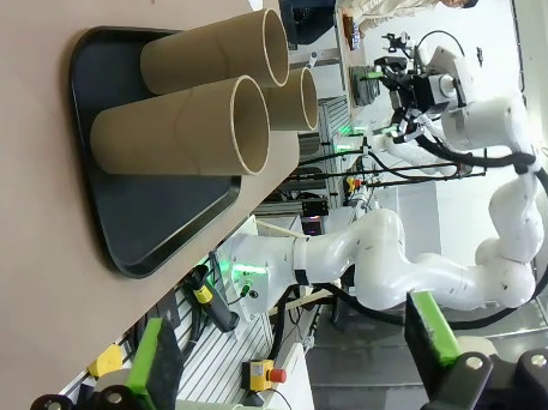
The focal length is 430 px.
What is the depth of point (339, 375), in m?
3.372
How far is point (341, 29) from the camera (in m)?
2.120
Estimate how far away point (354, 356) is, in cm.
365.0
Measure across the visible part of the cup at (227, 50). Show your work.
Physical size ≈ 16.9 cm
Edge pixels: (141, 57), (287, 46)
Apparent size = √((287 - 141)² + (57 - 46)²) = 146 px
